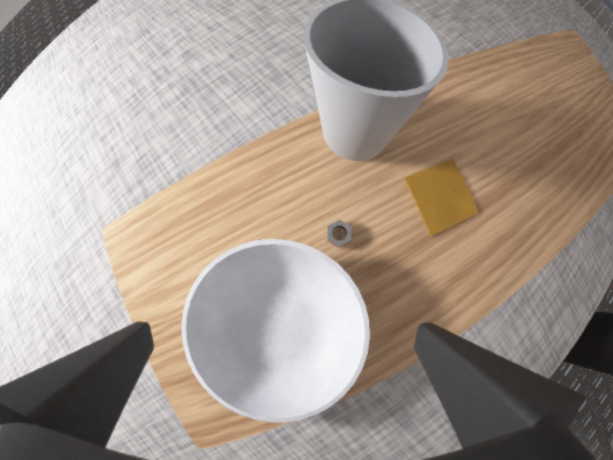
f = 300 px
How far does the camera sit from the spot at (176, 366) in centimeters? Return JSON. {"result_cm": 19.5}
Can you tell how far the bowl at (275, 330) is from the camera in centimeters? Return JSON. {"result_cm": 19.5}
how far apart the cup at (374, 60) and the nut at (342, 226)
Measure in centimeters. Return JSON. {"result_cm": 11.5}
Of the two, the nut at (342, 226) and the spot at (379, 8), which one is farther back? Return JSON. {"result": "nut at (342, 226)"}
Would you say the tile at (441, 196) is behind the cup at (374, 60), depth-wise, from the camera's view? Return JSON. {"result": true}
